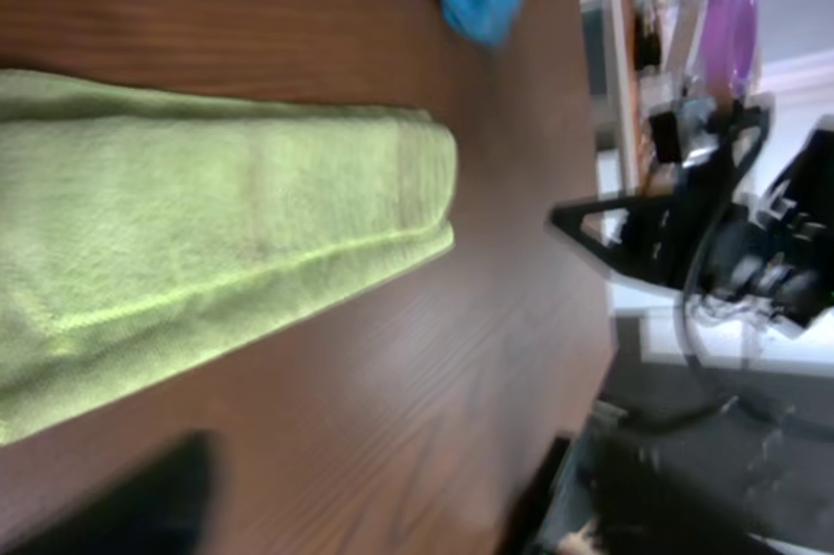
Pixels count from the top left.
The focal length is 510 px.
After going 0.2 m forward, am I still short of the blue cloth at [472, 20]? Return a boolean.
true
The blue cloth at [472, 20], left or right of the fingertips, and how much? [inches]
right by 2.5
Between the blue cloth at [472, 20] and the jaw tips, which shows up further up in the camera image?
the blue cloth at [472, 20]
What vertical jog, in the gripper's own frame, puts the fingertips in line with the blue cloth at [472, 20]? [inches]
up by 3.1
